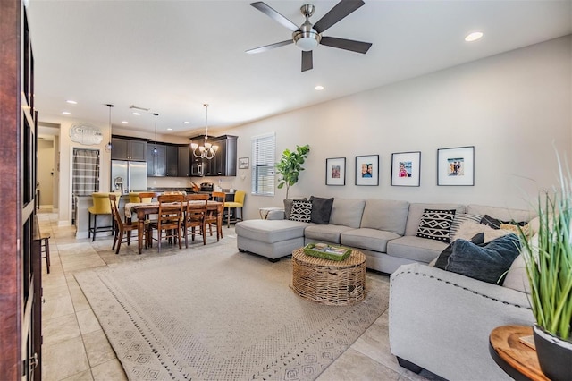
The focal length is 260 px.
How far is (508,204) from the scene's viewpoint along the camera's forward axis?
312 centimetres

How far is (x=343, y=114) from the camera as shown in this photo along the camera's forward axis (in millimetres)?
4773

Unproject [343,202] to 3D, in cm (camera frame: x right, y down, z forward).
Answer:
(98, 21, 437)

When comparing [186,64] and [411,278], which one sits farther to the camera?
[186,64]

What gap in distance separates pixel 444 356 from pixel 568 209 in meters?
1.04

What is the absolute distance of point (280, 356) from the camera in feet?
5.73

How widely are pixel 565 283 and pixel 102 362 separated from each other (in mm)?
2414

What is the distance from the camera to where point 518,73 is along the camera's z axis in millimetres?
3053

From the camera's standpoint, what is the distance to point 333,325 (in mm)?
2125

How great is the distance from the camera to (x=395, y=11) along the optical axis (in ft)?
7.82

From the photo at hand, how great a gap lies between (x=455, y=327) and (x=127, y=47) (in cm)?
411

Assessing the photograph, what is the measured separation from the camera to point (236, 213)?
719 centimetres

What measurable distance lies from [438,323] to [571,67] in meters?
3.27

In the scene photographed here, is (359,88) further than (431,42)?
Yes

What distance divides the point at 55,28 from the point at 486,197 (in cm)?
533

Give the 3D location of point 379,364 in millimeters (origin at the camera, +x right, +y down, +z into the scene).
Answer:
(617, 1149, 1694)

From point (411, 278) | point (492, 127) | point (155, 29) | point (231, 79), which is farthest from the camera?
point (231, 79)

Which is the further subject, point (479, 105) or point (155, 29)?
point (479, 105)

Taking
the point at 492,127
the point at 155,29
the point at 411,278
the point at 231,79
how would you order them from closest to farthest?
the point at 411,278 → the point at 155,29 → the point at 492,127 → the point at 231,79

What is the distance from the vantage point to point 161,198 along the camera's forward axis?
4113mm

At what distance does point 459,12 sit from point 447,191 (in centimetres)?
217

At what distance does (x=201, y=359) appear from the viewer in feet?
5.62

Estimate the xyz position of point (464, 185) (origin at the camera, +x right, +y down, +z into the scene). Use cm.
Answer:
(239, -7, 344)
